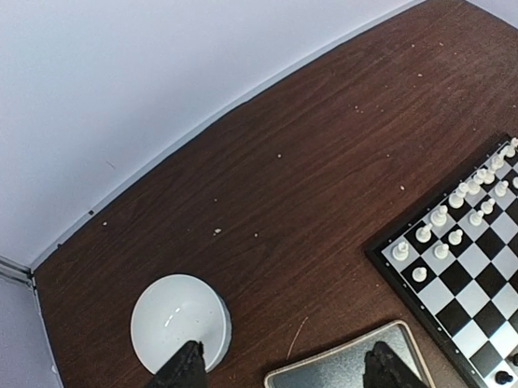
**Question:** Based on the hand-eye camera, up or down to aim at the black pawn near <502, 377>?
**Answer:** down

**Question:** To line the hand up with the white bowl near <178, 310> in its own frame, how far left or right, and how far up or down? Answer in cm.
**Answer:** left: 12.6 / down: 18.1

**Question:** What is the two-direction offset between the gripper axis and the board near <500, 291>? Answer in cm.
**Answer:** right: 24.5 / down: 13.1

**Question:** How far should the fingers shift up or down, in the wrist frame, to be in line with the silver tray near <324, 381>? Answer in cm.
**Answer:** down: 22.5

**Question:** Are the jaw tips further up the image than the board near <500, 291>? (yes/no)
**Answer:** No

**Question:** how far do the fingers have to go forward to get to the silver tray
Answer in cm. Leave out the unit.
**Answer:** 12.9

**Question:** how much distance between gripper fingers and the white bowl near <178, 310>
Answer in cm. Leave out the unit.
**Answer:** 29.4

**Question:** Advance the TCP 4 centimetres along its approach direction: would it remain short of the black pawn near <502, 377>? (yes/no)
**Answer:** Yes

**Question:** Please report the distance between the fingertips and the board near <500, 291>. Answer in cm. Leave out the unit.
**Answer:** 31.8

